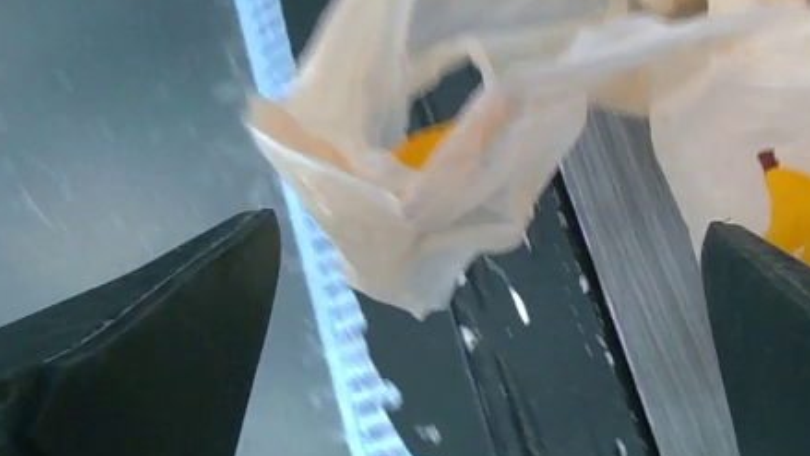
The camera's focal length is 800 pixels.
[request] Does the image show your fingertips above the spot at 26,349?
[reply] yes
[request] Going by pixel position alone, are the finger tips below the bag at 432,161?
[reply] yes
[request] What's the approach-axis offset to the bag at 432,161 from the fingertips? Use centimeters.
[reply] 2.0 cm
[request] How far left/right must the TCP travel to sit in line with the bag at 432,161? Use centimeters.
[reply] left 1.1 cm
